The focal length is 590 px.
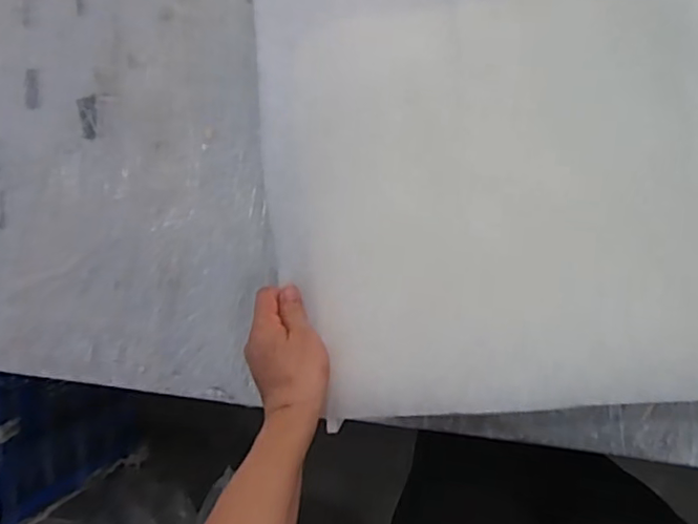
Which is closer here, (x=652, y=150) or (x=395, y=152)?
(x=652, y=150)

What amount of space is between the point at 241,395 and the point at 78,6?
499 millimetres

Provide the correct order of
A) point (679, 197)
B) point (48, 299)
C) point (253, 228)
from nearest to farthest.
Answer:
1. point (679, 197)
2. point (253, 228)
3. point (48, 299)

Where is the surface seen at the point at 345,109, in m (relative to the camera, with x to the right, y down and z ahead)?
(0.000, -0.158, 0.595)

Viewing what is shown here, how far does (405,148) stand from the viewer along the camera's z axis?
602 millimetres

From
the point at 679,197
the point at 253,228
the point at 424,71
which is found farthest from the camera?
the point at 253,228

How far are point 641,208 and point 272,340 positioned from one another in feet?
1.234

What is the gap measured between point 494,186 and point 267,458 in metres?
0.330

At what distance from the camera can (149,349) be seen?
2.472 feet

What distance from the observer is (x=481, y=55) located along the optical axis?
56.8 centimetres

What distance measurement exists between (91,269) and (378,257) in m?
0.368

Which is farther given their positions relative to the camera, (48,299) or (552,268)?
(48,299)

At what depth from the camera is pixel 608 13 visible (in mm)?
517

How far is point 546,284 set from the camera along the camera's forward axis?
0.570 metres

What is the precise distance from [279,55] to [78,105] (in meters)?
0.295

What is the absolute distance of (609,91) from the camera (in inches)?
20.78

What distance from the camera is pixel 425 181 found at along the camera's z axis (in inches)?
23.81

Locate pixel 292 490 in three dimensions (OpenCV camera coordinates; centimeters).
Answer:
(-4.2, 18.7, 51.8)

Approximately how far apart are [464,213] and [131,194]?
401mm

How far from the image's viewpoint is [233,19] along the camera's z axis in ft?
2.182

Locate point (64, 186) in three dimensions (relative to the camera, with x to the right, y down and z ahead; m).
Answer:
(-0.341, -0.097, 0.765)

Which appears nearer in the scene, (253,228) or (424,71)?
(424,71)

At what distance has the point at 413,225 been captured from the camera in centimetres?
61.0
